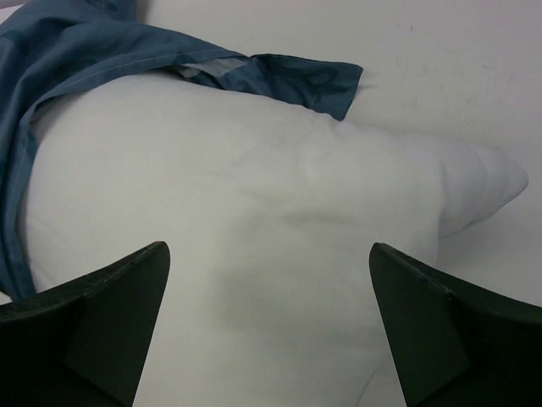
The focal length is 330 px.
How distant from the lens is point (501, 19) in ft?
1.334

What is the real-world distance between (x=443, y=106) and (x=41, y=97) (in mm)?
419

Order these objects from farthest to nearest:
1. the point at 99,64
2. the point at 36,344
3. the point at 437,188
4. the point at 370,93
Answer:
the point at 370,93 → the point at 99,64 → the point at 437,188 → the point at 36,344

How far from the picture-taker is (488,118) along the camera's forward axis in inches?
15.04

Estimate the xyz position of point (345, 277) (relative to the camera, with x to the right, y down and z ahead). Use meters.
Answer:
(0.046, 0.046, 0.202)

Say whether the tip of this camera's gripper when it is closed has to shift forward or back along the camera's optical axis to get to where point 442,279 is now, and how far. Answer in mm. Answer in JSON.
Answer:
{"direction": "back", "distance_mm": 51}

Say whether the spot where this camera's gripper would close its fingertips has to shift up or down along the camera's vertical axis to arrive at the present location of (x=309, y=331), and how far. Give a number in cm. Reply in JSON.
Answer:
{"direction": "down", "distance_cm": 6.0}

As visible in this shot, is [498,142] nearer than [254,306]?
No

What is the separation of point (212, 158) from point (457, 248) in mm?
282

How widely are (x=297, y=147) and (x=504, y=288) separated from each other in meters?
0.276

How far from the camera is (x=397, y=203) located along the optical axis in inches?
7.98

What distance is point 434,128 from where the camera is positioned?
39.4cm

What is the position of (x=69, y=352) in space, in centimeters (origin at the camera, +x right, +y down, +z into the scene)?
(-4.6, 3.5, 7.6)

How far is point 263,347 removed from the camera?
0.679ft

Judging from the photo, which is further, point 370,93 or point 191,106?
point 370,93

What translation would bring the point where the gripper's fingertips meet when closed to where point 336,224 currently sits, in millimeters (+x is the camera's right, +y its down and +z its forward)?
(45, -5, 58)

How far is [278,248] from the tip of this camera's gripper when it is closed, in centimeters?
6.3

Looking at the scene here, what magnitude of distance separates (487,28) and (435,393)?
0.472m

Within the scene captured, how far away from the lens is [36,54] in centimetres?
28.7

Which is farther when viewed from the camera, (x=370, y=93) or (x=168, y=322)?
(x=370, y=93)

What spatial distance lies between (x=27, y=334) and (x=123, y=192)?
0.200 m

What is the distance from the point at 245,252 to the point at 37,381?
151 mm

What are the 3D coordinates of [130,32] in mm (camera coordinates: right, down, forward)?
(-132, -161, 314)

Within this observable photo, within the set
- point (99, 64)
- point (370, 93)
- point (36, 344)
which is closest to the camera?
point (36, 344)

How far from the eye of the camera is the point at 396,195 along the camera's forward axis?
203mm

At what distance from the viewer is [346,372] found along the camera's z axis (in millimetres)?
207

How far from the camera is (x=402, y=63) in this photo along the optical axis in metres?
0.424
